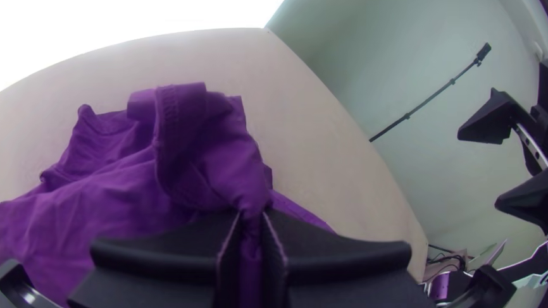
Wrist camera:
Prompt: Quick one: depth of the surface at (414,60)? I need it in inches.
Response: Around 45.3in.

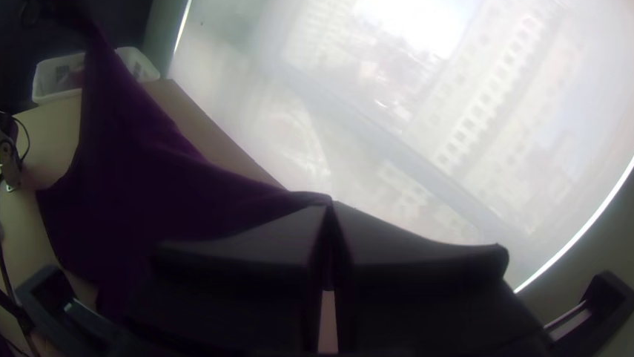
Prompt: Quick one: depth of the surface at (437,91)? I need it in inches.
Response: Around 23.6in.

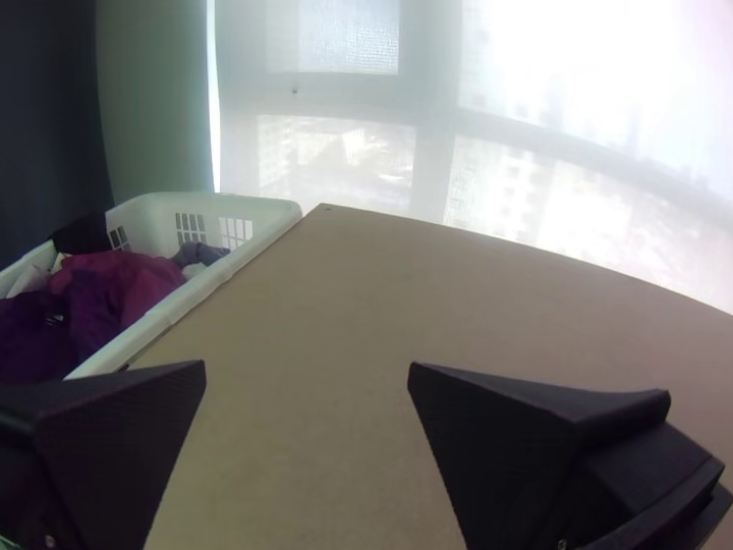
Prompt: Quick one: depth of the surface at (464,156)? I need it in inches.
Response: Around 28.0in.

